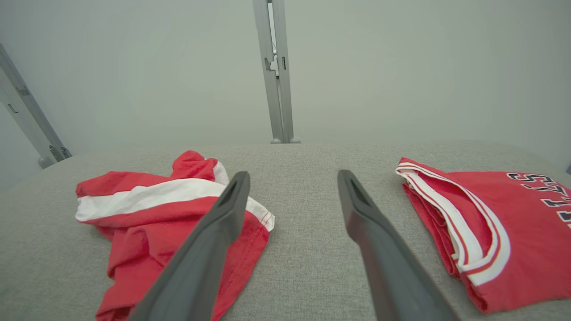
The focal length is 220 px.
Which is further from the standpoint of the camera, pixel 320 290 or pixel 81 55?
pixel 81 55

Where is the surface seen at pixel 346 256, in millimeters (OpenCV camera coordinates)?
(63, 99, 222)

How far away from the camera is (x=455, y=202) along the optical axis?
23.7cm

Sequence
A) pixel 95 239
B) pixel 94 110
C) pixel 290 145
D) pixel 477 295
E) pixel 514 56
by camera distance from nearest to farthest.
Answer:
pixel 477 295 → pixel 95 239 → pixel 290 145 → pixel 514 56 → pixel 94 110

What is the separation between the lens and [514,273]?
17.6 cm

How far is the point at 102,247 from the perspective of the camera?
0.840 feet

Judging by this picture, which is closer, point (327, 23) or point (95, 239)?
point (95, 239)

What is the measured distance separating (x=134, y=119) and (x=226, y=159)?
0.639 m

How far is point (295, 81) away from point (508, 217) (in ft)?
1.916

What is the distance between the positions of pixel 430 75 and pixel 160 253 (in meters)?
0.744

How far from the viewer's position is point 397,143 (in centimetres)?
42.4

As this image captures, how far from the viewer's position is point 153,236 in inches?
7.54

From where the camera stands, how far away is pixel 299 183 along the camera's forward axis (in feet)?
1.074

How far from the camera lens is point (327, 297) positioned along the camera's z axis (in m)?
0.192

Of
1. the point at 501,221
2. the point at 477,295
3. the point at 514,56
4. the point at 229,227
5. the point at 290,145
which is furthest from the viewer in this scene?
the point at 514,56

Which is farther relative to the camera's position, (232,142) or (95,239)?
(232,142)

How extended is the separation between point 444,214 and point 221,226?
0.782 feet

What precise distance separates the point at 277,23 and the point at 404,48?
355 mm

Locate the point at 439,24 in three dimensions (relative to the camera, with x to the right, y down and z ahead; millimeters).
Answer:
(400, -347, 549)

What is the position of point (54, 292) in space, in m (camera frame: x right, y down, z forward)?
(-0.241, 0.140, 0.214)

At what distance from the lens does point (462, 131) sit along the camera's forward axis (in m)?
0.679

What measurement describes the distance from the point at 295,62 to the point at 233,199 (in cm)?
63.9

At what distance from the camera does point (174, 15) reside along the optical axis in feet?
2.044
